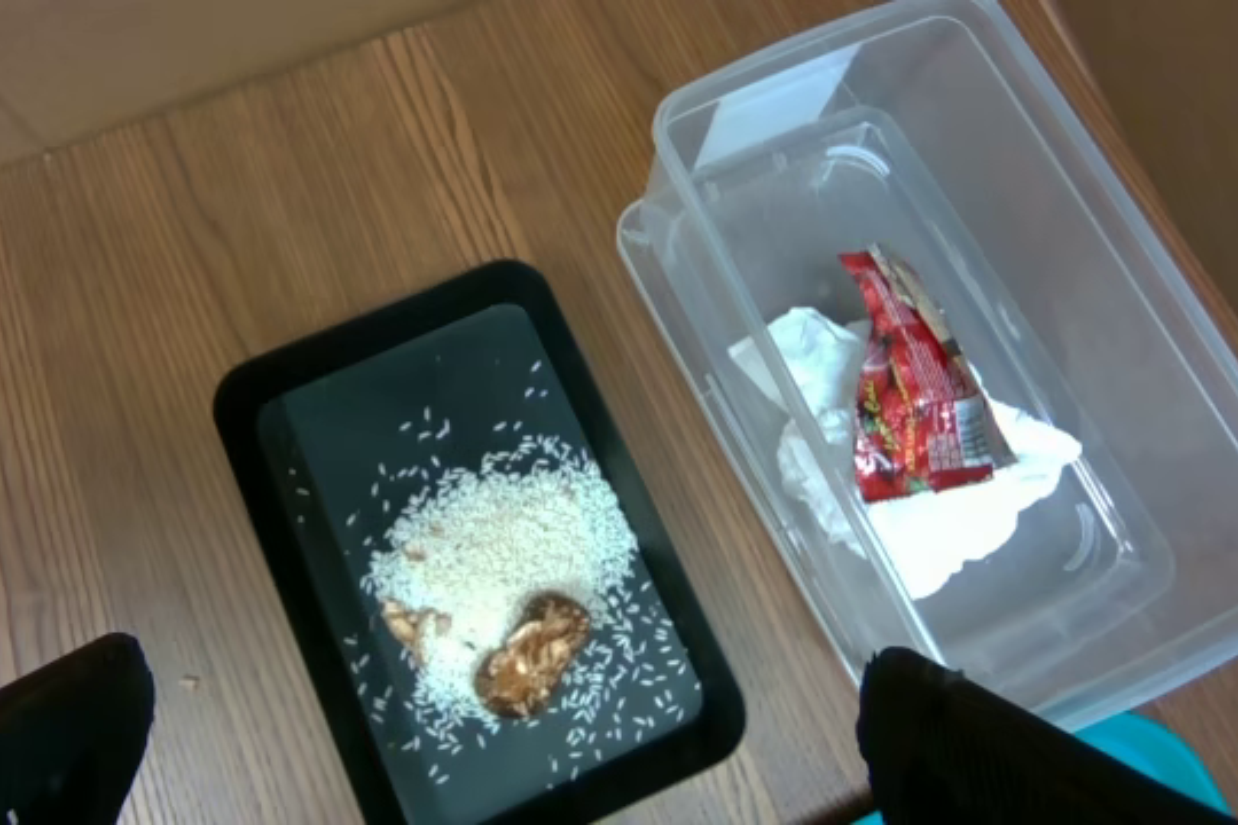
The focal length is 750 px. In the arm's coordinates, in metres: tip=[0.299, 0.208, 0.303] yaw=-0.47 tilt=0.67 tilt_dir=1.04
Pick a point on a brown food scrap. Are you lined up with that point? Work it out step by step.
Brown food scrap: at (523, 668)
Spot straight below the gripper: (480, 603)
Gap right in the image ≈ 0.023 m
Gap up in the image ≈ -0.032 m
Image right, in the arm's axes = (cos(yaw), sin(yaw)) = (cos(-0.47), sin(-0.47)) = (0.892, -0.453)
Image up, in the arm's axes = (-sin(yaw), cos(yaw)) = (0.453, 0.892)
Move = gap right * image right + gap up * image up = 0.023 * (0.892, -0.453) + (-0.032) * (0.453, 0.892) = (0.006, -0.039) m
Goal = tip + move = (0.299, 0.208) + (0.006, -0.039) = (0.305, 0.169) m
Distance to move = sqrt(0.006^2 + (-0.039)^2) = 0.039 m
Lined up (within 0.02 m)? 0.039 >= 0.02, so no
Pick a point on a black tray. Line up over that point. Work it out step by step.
Black tray: at (448, 354)
Spot straight below the gripper: (480, 603)
Gap right in the image ≈ -0.020 m
Gap up in the image ≈ 0.137 m
Image right, in the arm's axes = (cos(yaw), sin(yaw)) = (cos(-0.47), sin(-0.47)) = (0.892, -0.453)
Image up, in the arm's axes = (-sin(yaw), cos(yaw)) = (0.453, 0.892)
Move = gap right * image right + gap up * image up = -0.020 * (0.892, -0.453) + 0.137 * (0.453, 0.892) = (0.044, 0.131) m
Goal = tip + move = (0.299, 0.208) + (0.044, 0.131) = (0.343, 0.339) m
Distance to move = sqrt(0.044^2 + 0.131^2) = 0.138 m
Lined up before the move (within 0.02 m)? 0.138 >= 0.02, so no
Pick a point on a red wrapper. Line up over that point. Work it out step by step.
Red wrapper: at (927, 443)
Spot straight below the gripper: (480, 603)
Gap right in the image ≈ 0.215 m
Gap up in the image ≈ 0.078 m
Image right, in the arm's axes = (cos(yaw), sin(yaw)) = (cos(-0.47), sin(-0.47)) = (0.892, -0.453)
Image up, in the arm's axes = (-sin(yaw), cos(yaw)) = (0.453, 0.892)
Move = gap right * image right + gap up * image up = 0.215 * (0.892, -0.453) + 0.078 * (0.453, 0.892) = (0.227, -0.028) m
Goal = tip + move = (0.299, 0.208) + (0.227, -0.028) = (0.526, 0.180) m
Distance to move = sqrt(0.227^2 + (-0.028)^2) = 0.229 m
Lined up before the move (within 0.02 m)? 0.229 >= 0.02, so no
